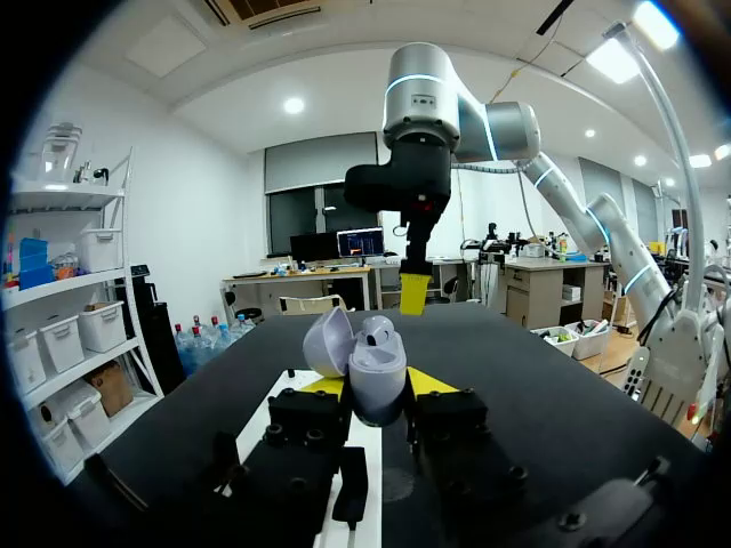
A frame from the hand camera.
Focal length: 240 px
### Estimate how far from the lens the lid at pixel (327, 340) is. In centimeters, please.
Roughly 9.8cm from the viewpoint.

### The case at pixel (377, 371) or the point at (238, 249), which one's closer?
Should be the case at pixel (377, 371).

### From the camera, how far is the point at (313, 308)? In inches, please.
I'd estimate 58.1in.

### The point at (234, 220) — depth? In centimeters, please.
Roughly 261.3cm.

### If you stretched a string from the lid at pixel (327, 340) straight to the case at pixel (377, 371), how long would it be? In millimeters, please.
Straight line: 25mm.

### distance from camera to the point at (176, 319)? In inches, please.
Roughly 61.6in.

